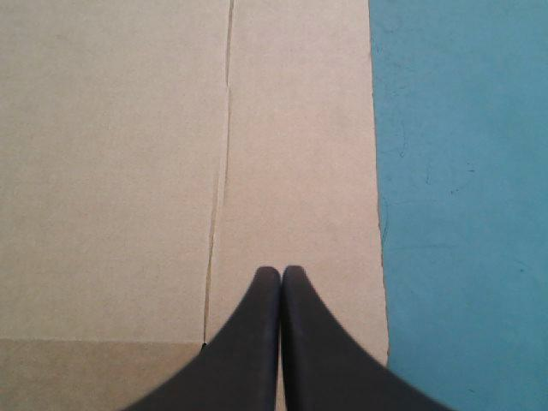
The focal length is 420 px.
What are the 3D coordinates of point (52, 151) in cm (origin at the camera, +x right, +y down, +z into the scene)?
(-14.7, -2.2, 28.4)

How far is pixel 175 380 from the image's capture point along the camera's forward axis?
6.7cm

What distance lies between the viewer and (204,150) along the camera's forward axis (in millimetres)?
280

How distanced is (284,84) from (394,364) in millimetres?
188

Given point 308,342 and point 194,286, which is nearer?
point 308,342

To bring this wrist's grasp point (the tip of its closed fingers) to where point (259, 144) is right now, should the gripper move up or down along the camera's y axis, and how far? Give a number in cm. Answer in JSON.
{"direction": "up", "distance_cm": 6.0}

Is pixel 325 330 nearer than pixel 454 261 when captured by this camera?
Yes

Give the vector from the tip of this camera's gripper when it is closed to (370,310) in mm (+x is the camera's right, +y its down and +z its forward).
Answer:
(54, 38, 118)

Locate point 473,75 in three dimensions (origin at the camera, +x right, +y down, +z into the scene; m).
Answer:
(0.134, -0.074, 0.287)

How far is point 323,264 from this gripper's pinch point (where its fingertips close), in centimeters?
13.2

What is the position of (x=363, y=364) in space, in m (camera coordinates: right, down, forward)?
(0.015, 0.030, 0.073)

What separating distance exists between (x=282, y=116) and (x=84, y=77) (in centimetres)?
14.5

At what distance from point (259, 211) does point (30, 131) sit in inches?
6.58

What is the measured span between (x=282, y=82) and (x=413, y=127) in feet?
0.30

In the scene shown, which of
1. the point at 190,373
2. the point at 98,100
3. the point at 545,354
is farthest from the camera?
the point at 98,100

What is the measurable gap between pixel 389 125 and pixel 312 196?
0.232 feet

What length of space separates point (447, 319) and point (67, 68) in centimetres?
29.9

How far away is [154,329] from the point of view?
0.24m

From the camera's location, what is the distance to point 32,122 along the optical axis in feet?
0.96

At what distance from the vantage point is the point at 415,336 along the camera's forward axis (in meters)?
0.23

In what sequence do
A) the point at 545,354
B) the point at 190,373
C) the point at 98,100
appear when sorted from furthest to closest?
the point at 98,100
the point at 545,354
the point at 190,373

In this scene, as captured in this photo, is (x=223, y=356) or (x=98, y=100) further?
(x=98, y=100)

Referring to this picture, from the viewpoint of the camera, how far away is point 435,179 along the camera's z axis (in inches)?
10.42

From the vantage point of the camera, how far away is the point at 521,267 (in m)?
0.24

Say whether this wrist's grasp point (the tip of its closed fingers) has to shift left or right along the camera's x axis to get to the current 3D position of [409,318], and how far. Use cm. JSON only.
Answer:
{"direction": "right", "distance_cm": 7.5}

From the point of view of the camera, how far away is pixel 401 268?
0.25m

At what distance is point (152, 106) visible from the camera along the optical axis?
0.961 feet
